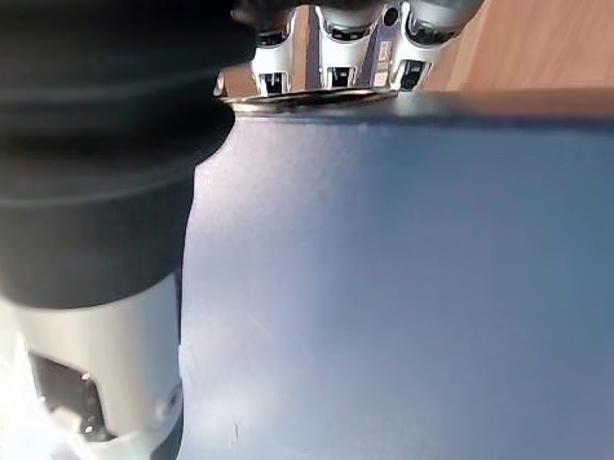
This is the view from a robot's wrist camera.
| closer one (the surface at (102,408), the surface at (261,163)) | surface at (102,408) |
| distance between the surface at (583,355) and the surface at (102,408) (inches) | 3 |
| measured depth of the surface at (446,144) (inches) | 3 |
